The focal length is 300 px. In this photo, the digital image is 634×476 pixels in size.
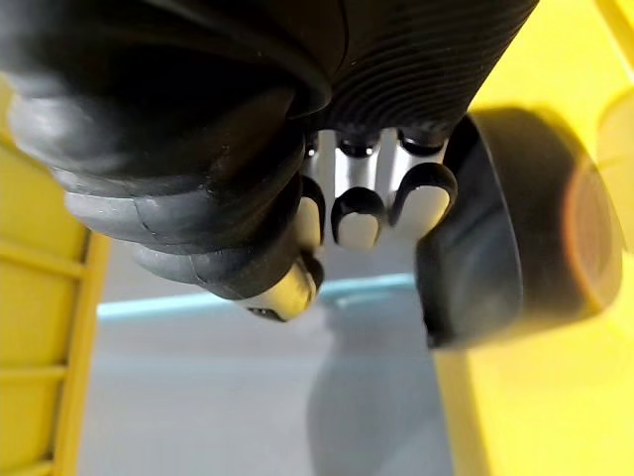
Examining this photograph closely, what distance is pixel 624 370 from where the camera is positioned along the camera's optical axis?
0.406 feet

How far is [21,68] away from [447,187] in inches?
4.25

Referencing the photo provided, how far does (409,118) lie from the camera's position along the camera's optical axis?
0.085m

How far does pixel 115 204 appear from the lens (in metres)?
0.064

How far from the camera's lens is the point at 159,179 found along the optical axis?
0.055m

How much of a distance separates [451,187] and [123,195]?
0.320 feet

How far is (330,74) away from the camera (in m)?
0.062

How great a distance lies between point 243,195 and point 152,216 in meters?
0.020

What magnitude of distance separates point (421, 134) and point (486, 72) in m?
0.023

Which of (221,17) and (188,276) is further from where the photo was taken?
(188,276)

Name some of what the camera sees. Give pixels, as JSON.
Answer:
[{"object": "housing", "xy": [494, 228]}]

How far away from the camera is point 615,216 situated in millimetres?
132

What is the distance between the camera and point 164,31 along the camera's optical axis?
0.047 metres

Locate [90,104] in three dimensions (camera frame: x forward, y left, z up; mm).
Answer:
(45, 33, 22)

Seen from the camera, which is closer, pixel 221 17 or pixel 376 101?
pixel 221 17

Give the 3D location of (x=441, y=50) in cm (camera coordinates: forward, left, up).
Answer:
(6.5, -2.9, 4.4)

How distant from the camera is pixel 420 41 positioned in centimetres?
6.3
